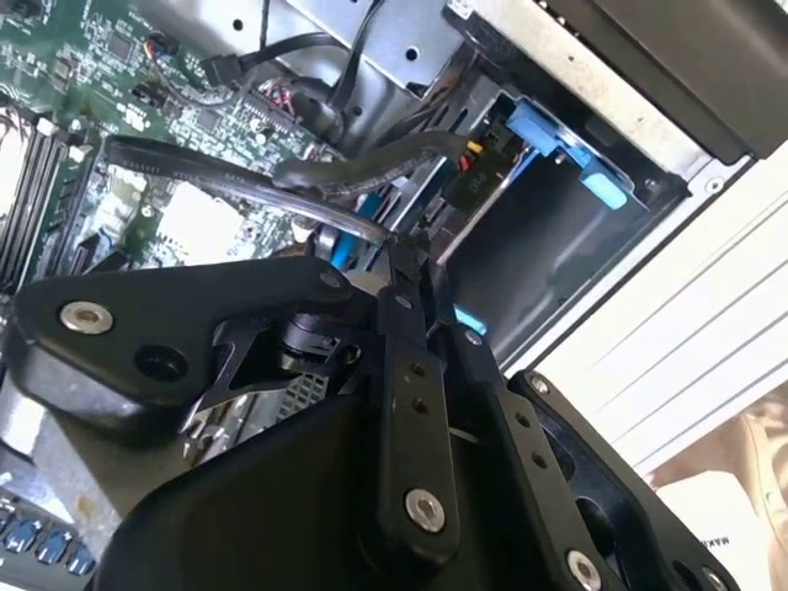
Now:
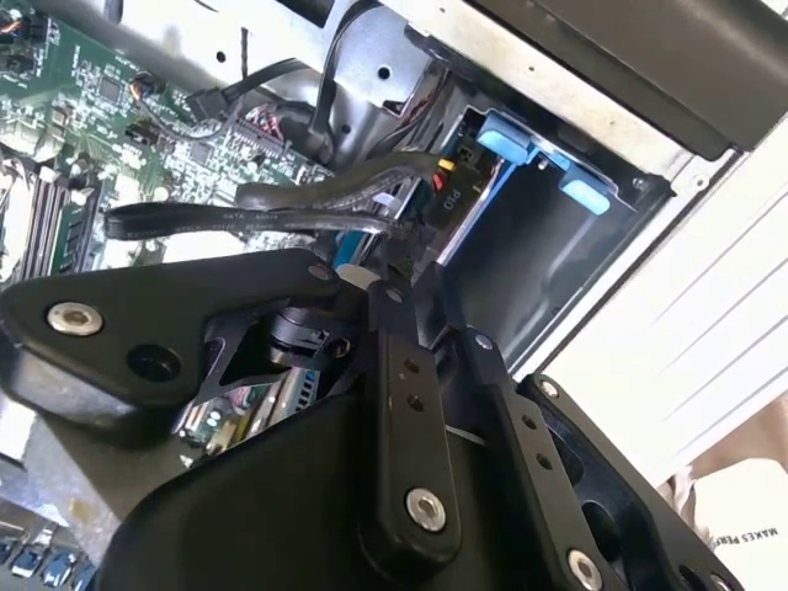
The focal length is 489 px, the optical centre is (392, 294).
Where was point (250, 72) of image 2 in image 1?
[269, 42]
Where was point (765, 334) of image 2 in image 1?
[738, 349]
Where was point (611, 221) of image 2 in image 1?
[621, 218]
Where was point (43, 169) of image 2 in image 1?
[42, 121]
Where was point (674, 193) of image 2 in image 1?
[689, 194]
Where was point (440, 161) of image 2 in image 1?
[469, 144]
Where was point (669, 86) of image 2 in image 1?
[698, 88]
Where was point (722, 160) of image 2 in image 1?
[737, 166]
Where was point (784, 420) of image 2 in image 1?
[744, 435]
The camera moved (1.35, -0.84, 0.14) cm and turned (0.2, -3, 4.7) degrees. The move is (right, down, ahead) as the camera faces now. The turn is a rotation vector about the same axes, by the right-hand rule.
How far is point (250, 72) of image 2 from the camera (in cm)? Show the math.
Match in image 1: (269, 42)
Lens distortion: small
Without the rotation = (269, 42) rotated by (-0.2, 3, -4.7) degrees = (276, 57)
Shift in x = 276 − 250 = 26 px
Pixels from centre = 276 − 392 = -116 px
Depth = (focal length × move right − pixels from centre × move ahead) ÷ shift = (489 × 1.35 − (-116) × 0.14) ÷ 26 = (660.15 − (-16.24)) ÷ 26 = 676.39 ÷ 26 = 26.0 cm
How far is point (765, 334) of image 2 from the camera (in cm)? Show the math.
Match in image 1: (738, 349)
Lens distortion: small
Without the rotation = (738, 349) rotated by (-0.2, 3, -4.7) degrees = (782, 322)
Shift in x = 782 − 765 = 17 px
Pixels from centre = 782 − 392 = 390 px
Depth = (focal length × move right − pixels from centre × move ahead) ÷ shift = (489 × 1.35 − 390 × 0.14) ÷ 17 = (660.15 − 54.6) ÷ 17 = 605.55 ÷ 17 = 35.6 cm
